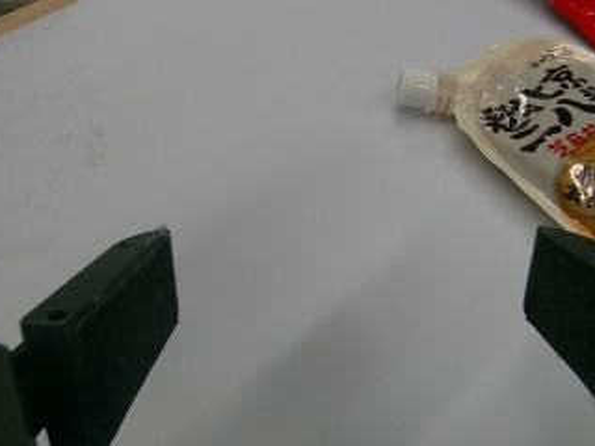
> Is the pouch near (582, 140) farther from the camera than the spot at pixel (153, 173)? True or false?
false
